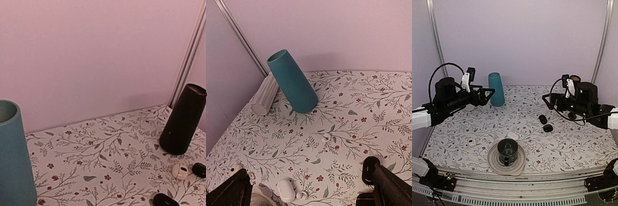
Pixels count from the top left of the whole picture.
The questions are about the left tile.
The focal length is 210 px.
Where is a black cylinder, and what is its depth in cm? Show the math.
Position in the image: (183, 119)
Edges: (168, 153), (199, 86)
Apparent size = sqrt((199 - 168)^2 + (153 - 86)^2) = 74 px
Actual size ≈ 22.4 cm
Depth = focal length * actual size / apparent size = 210 * 22.4 / 74 = 63.6 cm
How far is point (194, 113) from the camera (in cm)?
56.7
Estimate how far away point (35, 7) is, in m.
0.376
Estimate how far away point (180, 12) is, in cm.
66.8
